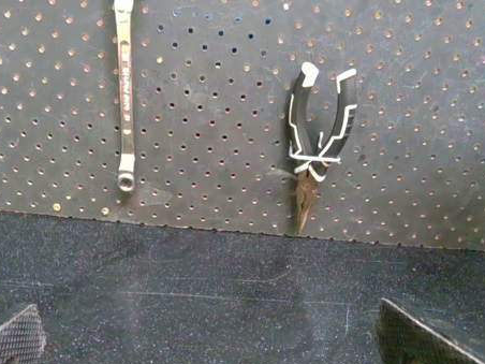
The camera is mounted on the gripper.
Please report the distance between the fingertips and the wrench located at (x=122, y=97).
10.1 inches
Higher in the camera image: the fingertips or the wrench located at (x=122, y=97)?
the wrench located at (x=122, y=97)
